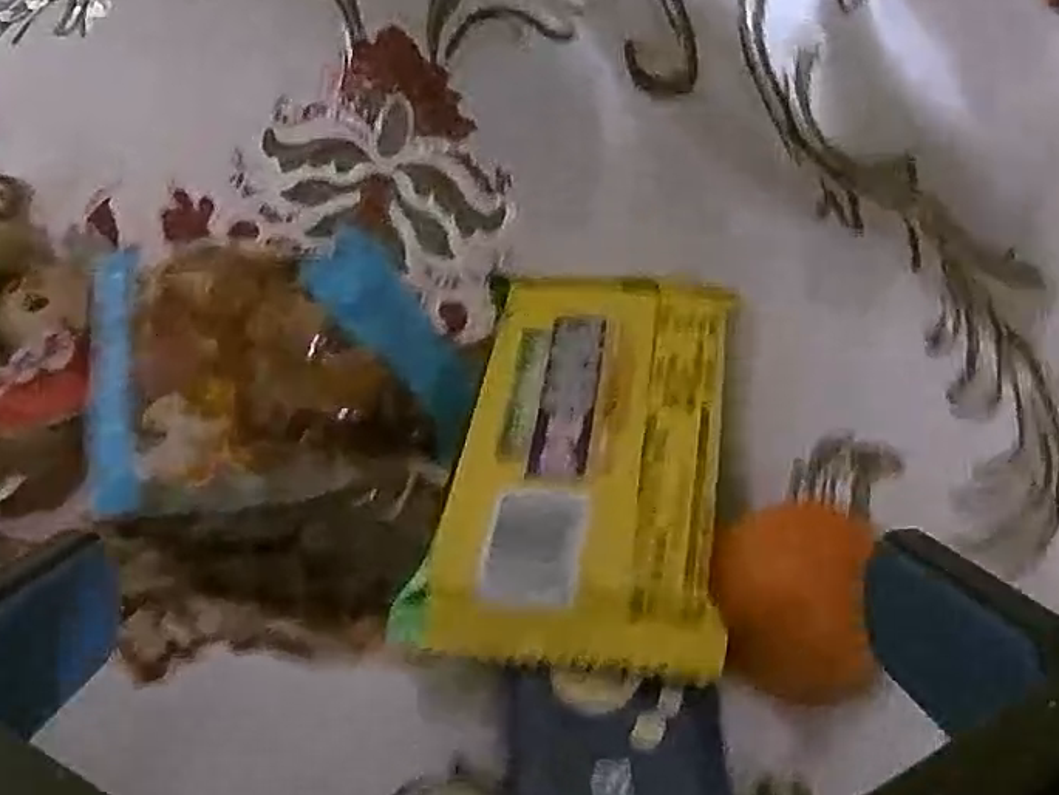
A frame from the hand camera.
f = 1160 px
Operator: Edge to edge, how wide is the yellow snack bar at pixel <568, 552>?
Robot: Roughly 5.0 cm.
